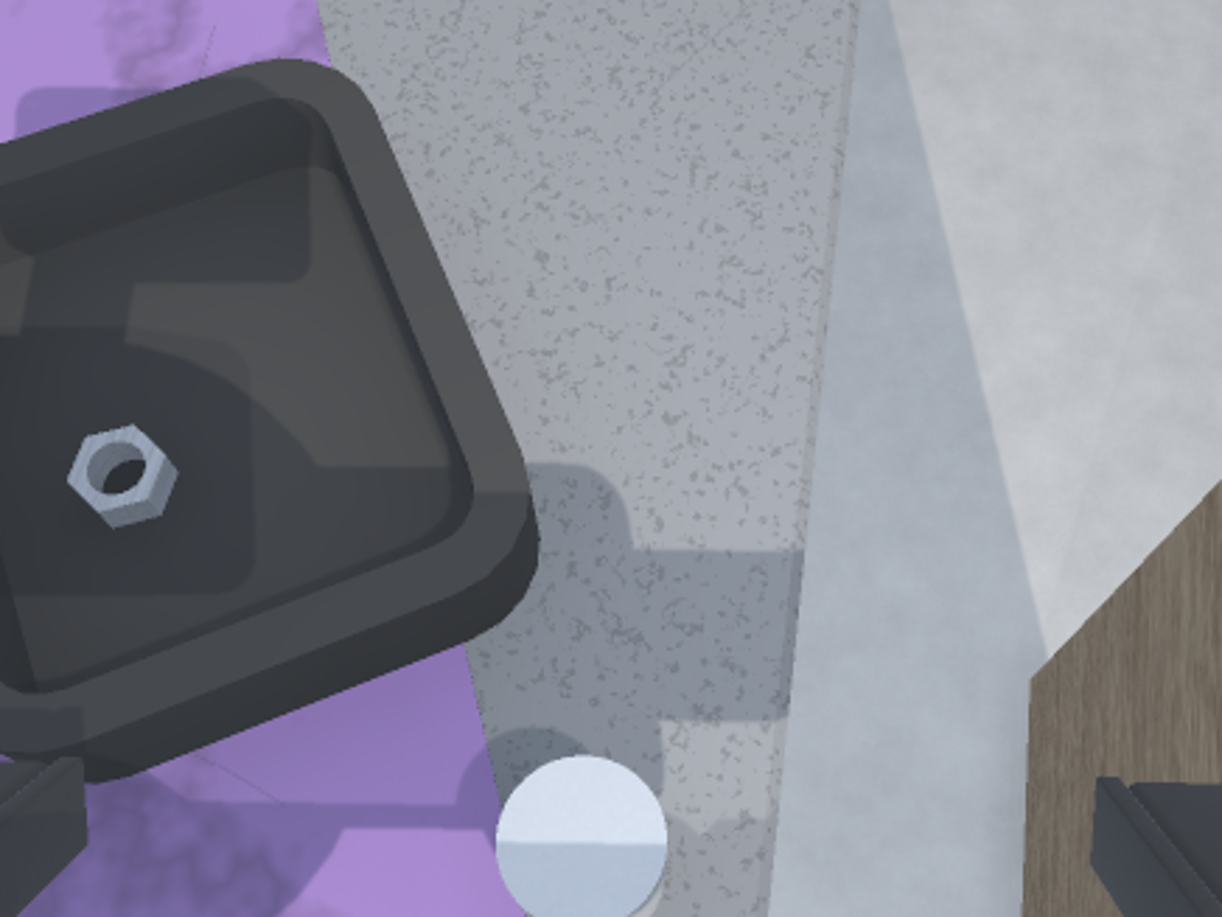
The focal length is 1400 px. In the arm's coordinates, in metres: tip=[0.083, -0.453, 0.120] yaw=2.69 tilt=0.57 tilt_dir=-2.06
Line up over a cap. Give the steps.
Cap: pixel (584, 851)
Where the gripper would land: (597, 858)
Offset right in the image ≈ -0.001 m
Offset up in the image ≈ 0.000 m
Image right, in the arm's axes = (cos(yaw), sin(yaw)) = (cos(2.69), sin(2.69)) = (-0.900, 0.436)
Image up, in the arm's axes = (-sin(yaw), cos(yaw)) = (-0.436, -0.900)
Move = offset right × image right + offset up × image up = -0.001 × (-0.900, 0.436) + 0.000 × (-0.436, -0.900) = (0.001, 0.000) m
Target = tip + move = (0.083, -0.453) + (0.001, 0.000) = (0.084, -0.453) m
Distance to move = √(0.001² + 0.000²) = 0.001 m
Lined up already (within 0.02 m)? 0.001 < 0.02, so yes
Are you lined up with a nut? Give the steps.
Nut: pixel (110, 455)
Where the gripper would land: (597, 858)
Offset right in the image ≈ -0.078 m
Offset up in the image ≈ 0.062 m
Image right, in the arm's axes = (cos(yaw), sin(yaw)) = (cos(2.69), sin(2.69)) = (-0.900, 0.436)
Image up, in the arm's axes = (-sin(yaw), cos(yaw)) = (-0.436, -0.900)
Move = offset right × image right + offset up × image up = -0.078 × (-0.900, 0.436) + 0.062 × (-0.436, -0.900) = (0.043, -0.090) m
Target = tip + move = (0.083, -0.453) + (0.043, -0.090) = (0.126, -0.543) m
Distance to move = √(0.043² + (-0.090)²) = 0.100 m
Lined up (within 0.02 m)? 0.100 ≥ 0.02, so no
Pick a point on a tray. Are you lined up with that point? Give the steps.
Tray: pixel (231, 368)
Where the gripper would land: (597, 858)
Offset right in the image ≈ -0.063 m
Offset up in the image ≈ 0.079 m
Image right, in the arm's axes = (cos(yaw), sin(yaw)) = (cos(2.69), sin(2.69)) = (-0.900, 0.436)
Image up, in the arm's axes = (-sin(yaw), cos(yaw)) = (-0.436, -0.900)
Move = offset right × image right + offset up × image up = -0.063 × (-0.900, 0.436) + 0.079 × (-0.436, -0.900) = (0.022, -0.099) m
Target = tip + move = (0.083, -0.453) + (0.022, -0.099) = (0.105, -0.552) m
Distance to move = √(0.022² + (-0.099)²) = 0.101 m
Lined up (within 0.02 m)? 0.101 ≥ 0.02, so no
